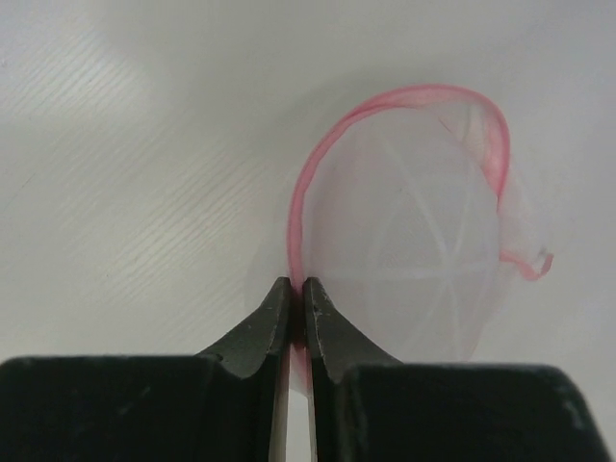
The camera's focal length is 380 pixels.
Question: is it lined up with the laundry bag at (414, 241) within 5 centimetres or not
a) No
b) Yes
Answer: a

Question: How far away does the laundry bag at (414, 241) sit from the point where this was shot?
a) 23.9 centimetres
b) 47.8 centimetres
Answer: a

